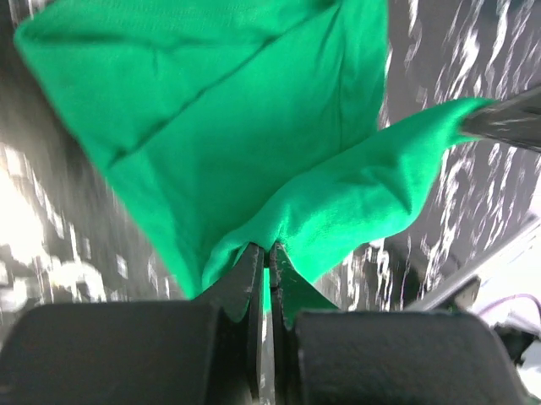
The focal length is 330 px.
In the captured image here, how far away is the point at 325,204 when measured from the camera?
0.174m

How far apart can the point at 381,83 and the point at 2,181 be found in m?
0.268

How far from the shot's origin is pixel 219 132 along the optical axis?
21.7 centimetres

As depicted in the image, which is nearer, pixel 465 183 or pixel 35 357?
pixel 35 357

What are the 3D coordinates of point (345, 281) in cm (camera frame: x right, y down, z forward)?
(8.6, 8.9, 38.6)

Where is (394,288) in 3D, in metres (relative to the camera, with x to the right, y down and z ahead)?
(0.171, 0.116, 0.457)

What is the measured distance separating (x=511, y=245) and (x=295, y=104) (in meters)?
0.623

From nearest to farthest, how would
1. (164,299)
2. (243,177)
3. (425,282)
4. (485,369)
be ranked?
(485,369) < (243,177) < (164,299) < (425,282)

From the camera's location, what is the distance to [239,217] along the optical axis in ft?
0.768

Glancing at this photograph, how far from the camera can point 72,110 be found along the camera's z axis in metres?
0.174

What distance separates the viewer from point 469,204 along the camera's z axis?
0.475 m

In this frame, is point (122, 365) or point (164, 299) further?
point (164, 299)

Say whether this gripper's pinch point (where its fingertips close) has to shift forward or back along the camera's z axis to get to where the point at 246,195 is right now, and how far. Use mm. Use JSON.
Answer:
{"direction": "forward", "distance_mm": 85}

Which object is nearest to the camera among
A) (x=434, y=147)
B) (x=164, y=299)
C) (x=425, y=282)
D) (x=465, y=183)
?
(x=434, y=147)

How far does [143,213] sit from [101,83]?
0.080 m

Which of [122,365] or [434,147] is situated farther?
[434,147]

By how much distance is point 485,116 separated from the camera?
21.4cm

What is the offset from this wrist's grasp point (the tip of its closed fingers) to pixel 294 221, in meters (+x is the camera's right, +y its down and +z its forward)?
(0.013, -0.011, 0.013)

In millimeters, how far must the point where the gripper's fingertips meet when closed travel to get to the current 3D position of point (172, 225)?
97

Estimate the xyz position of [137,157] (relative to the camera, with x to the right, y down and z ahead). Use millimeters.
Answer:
(-80, -29, 196)

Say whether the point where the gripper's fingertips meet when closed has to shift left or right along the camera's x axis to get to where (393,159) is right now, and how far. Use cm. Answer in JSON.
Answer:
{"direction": "right", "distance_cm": 7.4}

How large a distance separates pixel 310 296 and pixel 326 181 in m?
0.110

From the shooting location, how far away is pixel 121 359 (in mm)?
30

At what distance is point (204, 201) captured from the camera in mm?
224

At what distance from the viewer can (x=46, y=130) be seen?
0.582ft

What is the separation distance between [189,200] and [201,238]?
0.094 ft

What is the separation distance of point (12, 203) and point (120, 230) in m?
0.061
